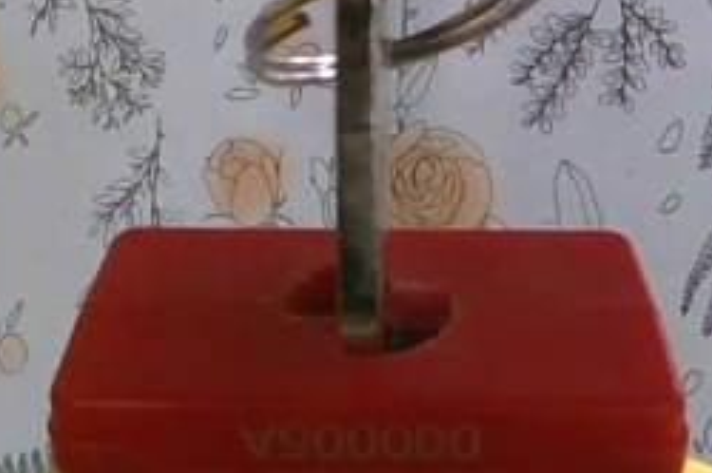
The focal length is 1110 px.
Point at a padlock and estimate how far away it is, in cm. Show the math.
Position in the image: (368, 465)
Edge pixels: (69, 349), (667, 349)
Span in the image = 667 - 69 = 598 px
Physical span: about 3.7 cm
Distance from the camera = focal length * physical span / span in the image = 1110 * 3.7 / 598 = 6.9 cm
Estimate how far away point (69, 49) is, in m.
0.250
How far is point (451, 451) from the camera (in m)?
0.064
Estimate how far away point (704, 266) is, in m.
0.215
